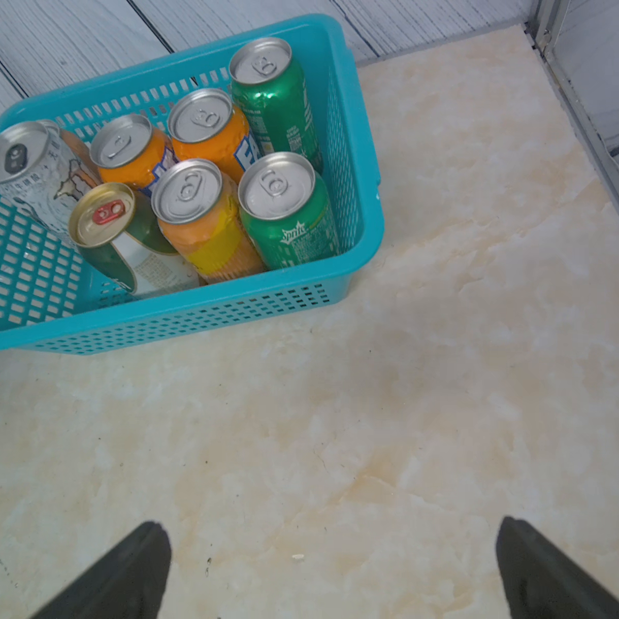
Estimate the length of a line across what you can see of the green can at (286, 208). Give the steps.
True size: about 6.1 cm
Edge pixels: (241, 220), (328, 198)
Apparent size = sqrt((328 - 241)^2 + (220 - 198)^2) = 90 px
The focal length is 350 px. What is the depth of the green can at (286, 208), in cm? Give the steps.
Depth = focal length * true size / apparent size = 350 * 6.1 / 90 = 23.7 cm
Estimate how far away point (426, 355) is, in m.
0.292
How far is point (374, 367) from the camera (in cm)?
29.6
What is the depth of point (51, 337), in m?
0.240
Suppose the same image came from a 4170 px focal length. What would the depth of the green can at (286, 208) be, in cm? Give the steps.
Depth = focal length * true size / apparent size = 4170 * 6.1 / 90 = 282.6 cm
